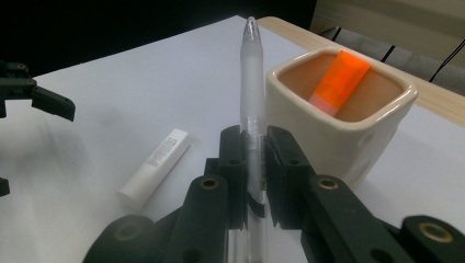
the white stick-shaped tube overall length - 8.9cm
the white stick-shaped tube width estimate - 2.3cm
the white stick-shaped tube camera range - 21.0cm
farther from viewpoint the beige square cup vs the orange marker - The orange marker
